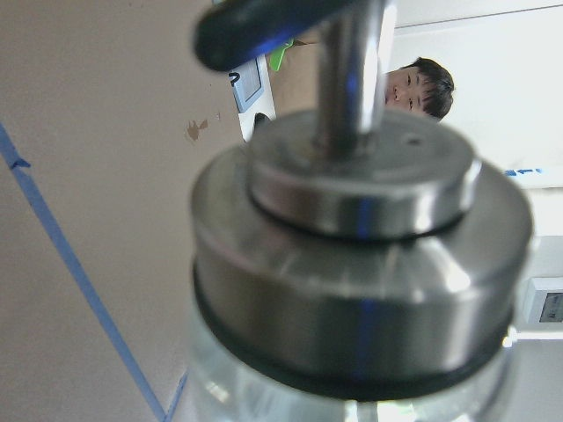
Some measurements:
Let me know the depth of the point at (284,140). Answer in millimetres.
Approximately 240 mm.

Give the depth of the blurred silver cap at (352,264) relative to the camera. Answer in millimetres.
197 mm, roughly.

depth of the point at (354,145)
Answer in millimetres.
225 mm or so.

